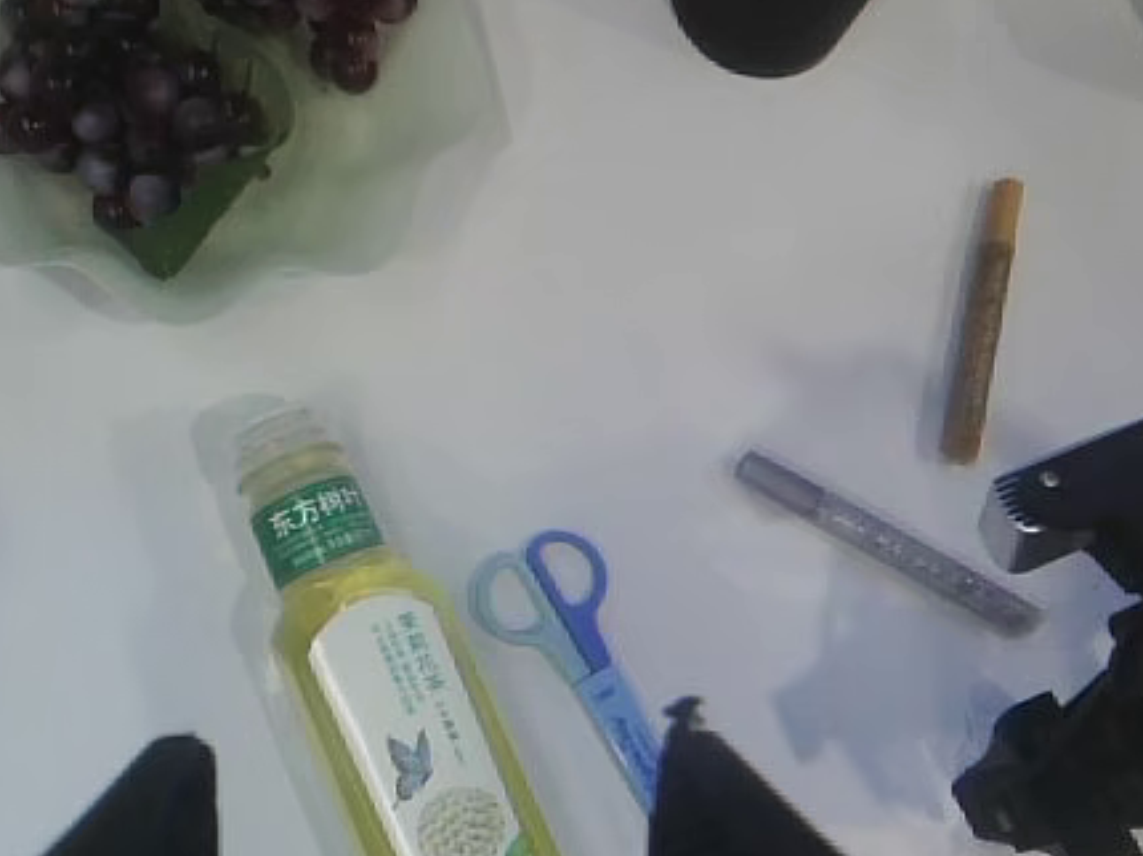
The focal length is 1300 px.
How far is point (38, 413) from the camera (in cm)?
49.1
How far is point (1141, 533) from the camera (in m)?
0.37
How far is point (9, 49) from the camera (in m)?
0.48
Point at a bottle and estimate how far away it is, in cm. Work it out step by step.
Pixel: (373, 657)
Edge pixels: (313, 734), (475, 666)
Size in the image = √((475 − 313)² + (734 − 666)²) = 176 px
Real size ≈ 5.7 cm
Depth = focal length × real size / size in the image = 1300 × 5.7 / 176 = 42.1 cm
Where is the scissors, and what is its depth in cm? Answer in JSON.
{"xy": [562, 631], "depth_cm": 48.8}
